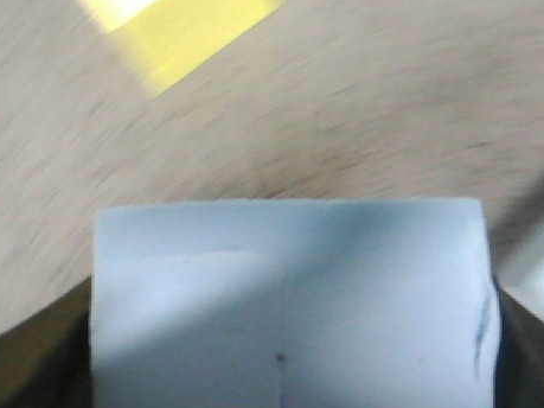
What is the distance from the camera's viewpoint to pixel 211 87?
0.833 feet

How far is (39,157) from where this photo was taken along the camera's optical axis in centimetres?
25.6

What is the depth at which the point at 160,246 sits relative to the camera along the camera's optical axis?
8.8 centimetres

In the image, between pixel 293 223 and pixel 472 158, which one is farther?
pixel 472 158

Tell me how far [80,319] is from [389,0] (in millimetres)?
213

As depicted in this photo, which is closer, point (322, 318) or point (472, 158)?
point (322, 318)

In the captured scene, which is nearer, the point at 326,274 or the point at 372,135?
the point at 326,274

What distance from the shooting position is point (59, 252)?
248 millimetres

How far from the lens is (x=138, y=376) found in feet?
0.281

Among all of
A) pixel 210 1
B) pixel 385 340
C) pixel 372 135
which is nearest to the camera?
pixel 385 340

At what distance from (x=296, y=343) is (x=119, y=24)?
0.150m

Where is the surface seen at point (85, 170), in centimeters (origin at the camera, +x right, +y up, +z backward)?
(-7.9, 1.5, -25.3)

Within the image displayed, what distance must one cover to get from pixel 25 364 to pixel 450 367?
0.186 ft

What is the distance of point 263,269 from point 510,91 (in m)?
0.195

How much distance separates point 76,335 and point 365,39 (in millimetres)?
201

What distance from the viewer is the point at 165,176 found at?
249mm

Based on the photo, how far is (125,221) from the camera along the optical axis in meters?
0.090

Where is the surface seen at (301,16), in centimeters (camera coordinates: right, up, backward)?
(1.3, 8.4, -25.6)

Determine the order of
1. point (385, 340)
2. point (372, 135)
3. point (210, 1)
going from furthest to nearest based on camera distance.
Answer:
point (372, 135) → point (210, 1) → point (385, 340)

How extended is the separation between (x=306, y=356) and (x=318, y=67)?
0.187 meters

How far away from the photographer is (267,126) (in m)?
0.249

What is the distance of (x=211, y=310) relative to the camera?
0.085m

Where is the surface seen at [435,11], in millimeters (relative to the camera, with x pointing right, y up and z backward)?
(72, 85, -250)
